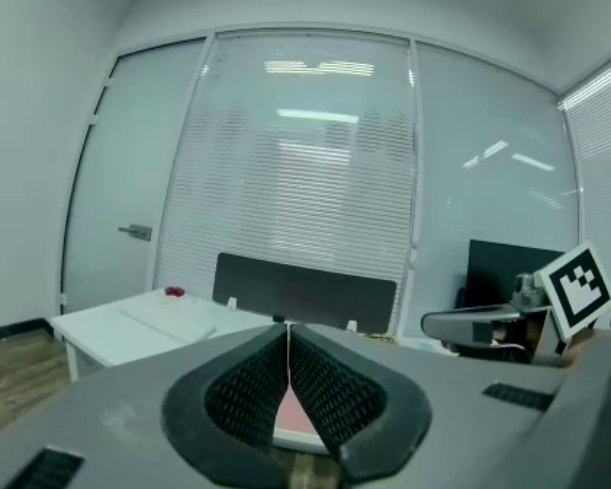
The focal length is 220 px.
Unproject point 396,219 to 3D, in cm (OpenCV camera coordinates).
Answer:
(40.8, -10.4, 94.7)

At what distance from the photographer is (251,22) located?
3.017 ft

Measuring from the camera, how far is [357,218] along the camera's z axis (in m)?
0.95

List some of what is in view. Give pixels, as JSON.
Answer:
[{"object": "mat", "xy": [296, 417]}]

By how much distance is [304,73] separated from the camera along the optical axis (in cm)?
94.8

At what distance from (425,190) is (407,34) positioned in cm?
95.7

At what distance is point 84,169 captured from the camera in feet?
3.31

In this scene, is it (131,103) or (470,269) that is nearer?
(470,269)

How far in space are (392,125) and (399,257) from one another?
62.4 cm

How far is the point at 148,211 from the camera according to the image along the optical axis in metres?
0.99

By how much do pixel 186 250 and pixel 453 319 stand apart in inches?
42.09

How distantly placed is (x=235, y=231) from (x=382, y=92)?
39.85 inches

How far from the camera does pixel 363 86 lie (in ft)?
3.08

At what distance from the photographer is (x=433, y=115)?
0.92 m

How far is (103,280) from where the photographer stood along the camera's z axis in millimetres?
1016

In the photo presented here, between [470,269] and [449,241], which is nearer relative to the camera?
[470,269]

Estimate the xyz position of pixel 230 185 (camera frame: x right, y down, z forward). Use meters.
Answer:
(-0.356, -0.280, 0.970)
